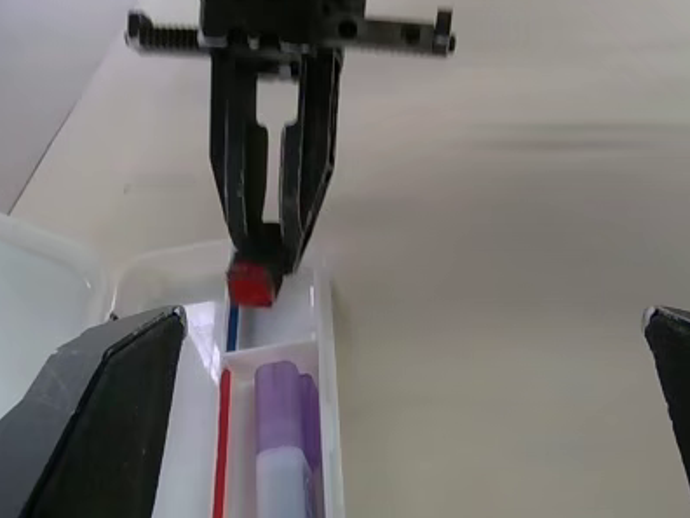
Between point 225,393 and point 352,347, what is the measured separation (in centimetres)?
5.0

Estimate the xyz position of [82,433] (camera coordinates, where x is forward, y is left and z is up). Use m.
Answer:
(0.068, 0.026, -0.017)

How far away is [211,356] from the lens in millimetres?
264

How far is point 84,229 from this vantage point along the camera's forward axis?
0.342 m

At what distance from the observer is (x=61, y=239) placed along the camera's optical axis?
0.955 feet

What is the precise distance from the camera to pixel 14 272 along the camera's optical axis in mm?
268

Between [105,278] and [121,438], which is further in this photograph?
[105,278]

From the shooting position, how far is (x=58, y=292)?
10.83 inches

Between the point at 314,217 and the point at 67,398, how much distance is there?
17.1cm

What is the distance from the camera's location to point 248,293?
25.5 cm

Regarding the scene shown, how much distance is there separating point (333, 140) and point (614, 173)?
0.141 m

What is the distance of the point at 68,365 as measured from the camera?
0.076 metres

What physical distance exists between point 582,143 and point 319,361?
0.546 ft

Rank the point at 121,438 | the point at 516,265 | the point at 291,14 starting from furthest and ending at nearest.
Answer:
the point at 516,265
the point at 291,14
the point at 121,438

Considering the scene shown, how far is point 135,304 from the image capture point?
0.288 m

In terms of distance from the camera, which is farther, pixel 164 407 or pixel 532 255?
pixel 532 255

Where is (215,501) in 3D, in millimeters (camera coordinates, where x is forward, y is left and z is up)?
(222, 43, -79)

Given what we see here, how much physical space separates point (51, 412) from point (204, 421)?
18.3cm

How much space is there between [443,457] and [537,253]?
0.097m

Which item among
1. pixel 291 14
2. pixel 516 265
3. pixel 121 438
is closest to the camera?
pixel 121 438

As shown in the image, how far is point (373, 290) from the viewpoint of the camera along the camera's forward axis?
10.93 inches

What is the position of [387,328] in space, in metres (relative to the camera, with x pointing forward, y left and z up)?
(0.263, -0.016, -0.027)

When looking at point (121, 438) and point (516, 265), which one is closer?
point (121, 438)
